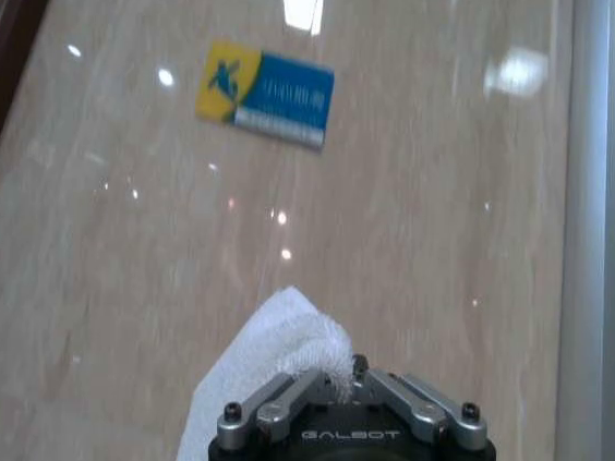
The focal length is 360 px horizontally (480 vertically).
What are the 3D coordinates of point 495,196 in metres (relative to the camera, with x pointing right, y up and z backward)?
(0.169, 0.023, -0.310)

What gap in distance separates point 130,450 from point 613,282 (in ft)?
1.26

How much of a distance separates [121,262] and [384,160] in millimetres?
232

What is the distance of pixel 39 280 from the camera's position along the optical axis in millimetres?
292

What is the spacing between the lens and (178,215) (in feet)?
1.00

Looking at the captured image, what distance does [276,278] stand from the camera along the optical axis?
11.53 inches

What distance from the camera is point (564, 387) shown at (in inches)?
10.55

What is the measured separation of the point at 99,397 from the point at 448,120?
343 mm

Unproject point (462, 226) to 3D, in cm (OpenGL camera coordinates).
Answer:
(13.6, 0.3, -30.4)

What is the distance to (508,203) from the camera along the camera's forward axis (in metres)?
0.31

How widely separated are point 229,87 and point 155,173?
0.287ft

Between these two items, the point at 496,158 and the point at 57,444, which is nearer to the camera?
the point at 57,444

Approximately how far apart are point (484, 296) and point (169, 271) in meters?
0.26

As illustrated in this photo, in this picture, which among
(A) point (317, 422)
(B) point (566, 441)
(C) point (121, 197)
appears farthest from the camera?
(C) point (121, 197)

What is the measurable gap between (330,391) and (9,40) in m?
0.36

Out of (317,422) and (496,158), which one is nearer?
(317,422)

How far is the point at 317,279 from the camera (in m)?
0.29

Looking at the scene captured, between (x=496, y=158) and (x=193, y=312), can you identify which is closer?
(x=193, y=312)

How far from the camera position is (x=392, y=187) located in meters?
0.31

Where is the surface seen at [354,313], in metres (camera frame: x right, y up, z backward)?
(0.039, -0.051, -0.287)

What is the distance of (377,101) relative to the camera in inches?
12.90

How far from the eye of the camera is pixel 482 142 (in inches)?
12.66

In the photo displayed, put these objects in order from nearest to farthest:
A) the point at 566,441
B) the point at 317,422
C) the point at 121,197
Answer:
the point at 317,422, the point at 566,441, the point at 121,197
